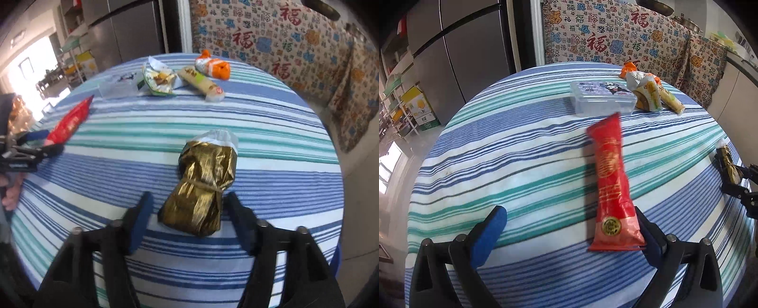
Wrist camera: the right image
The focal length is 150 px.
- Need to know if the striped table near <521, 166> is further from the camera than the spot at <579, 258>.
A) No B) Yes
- B
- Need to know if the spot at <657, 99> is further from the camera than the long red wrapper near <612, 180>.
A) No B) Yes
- B
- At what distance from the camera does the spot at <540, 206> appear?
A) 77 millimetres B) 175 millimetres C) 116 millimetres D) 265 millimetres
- C
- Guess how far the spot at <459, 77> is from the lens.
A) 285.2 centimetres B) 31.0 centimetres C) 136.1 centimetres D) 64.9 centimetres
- D
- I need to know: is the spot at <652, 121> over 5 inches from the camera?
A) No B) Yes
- B
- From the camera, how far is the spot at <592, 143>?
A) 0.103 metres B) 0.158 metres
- B
